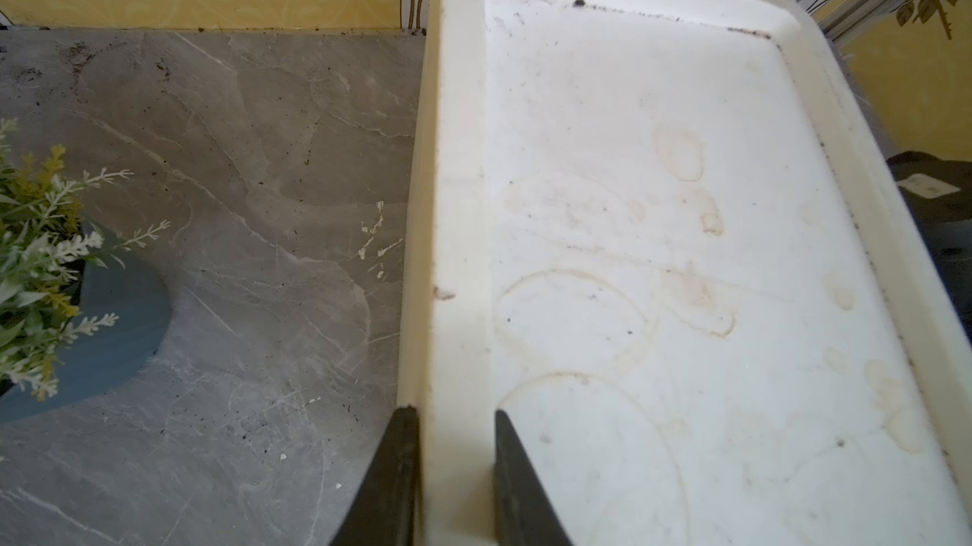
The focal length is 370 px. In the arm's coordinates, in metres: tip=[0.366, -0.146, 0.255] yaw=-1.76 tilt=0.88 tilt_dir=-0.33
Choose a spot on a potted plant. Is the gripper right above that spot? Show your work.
Potted plant: pixel (12, 284)
Going straight down, the gripper lands at: (442, 431)
Offset right in the picture ≈ -0.181 m
Offset up in the picture ≈ 0.050 m
Picture right, in the arm's axes = (cos(yaw), sin(yaw)) = (cos(-1.76), sin(-1.76)) = (-0.188, -0.982)
Picture up, in the arm's axes = (-sin(yaw), cos(yaw)) = (0.982, -0.188)
Move = offset right × picture right + offset up × picture up = -0.181 × (-0.188, -0.982) + 0.050 × (0.982, -0.188) = (0.083, 0.168) m
Target = tip + move = (0.366, -0.146) + (0.083, 0.168) = (0.449, 0.022) m
Length of the move = √(0.083² + 0.168²) = 0.187 m
Lined up (within 0.02 m)? 0.187 ≥ 0.02, so no
